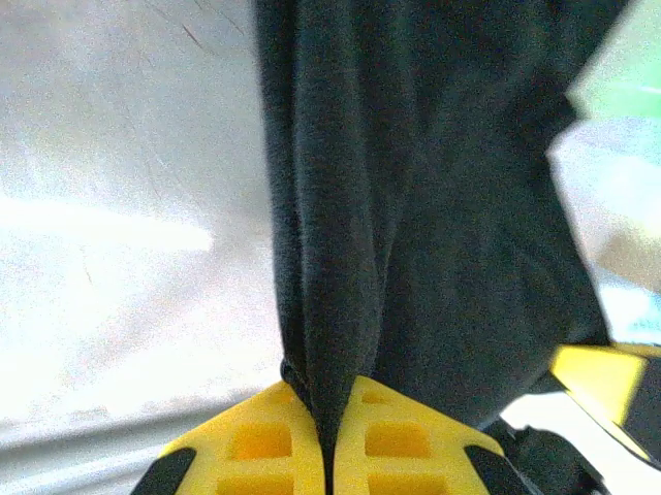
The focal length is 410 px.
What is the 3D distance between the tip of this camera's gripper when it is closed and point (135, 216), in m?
0.089

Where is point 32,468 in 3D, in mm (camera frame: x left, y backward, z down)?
(118, -162, 89)

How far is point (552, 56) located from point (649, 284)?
0.565 meters

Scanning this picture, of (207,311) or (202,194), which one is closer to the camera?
(202,194)

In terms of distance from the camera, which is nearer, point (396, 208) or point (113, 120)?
point (113, 120)

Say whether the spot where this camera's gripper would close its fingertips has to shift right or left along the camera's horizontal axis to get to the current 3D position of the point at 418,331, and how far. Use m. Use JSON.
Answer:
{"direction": "right", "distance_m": 0.047}

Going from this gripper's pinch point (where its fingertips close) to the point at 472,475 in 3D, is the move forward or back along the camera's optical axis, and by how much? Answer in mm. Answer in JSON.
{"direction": "back", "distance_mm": 38}

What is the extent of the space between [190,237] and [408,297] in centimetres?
11.0

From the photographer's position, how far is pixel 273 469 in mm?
58

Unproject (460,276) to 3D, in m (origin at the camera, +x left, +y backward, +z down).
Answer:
(-0.075, -0.224, 0.016)

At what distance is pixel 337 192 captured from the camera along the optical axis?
92mm

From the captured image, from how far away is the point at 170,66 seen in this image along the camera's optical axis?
119 mm

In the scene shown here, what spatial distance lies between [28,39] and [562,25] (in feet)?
0.800

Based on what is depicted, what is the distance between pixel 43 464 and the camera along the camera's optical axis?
0.164 metres

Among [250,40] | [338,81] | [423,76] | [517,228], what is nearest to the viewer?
[338,81]

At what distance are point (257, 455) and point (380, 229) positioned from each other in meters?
0.123

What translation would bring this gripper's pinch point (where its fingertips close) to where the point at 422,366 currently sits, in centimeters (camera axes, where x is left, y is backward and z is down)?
(-4.9, -11.3, 2.5)

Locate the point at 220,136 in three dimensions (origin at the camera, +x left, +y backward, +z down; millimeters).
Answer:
(36, -140, -39)

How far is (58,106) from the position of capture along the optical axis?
107 mm

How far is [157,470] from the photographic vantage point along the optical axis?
0.186ft

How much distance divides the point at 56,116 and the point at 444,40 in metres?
0.148

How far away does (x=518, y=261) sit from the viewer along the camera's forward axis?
245 mm

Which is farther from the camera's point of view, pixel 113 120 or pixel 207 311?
pixel 207 311

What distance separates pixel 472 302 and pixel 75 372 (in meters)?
0.192

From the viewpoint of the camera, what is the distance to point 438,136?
19.3 centimetres

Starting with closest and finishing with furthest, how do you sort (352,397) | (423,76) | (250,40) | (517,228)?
(352,397), (250,40), (423,76), (517,228)

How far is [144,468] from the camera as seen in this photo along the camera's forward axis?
203 mm
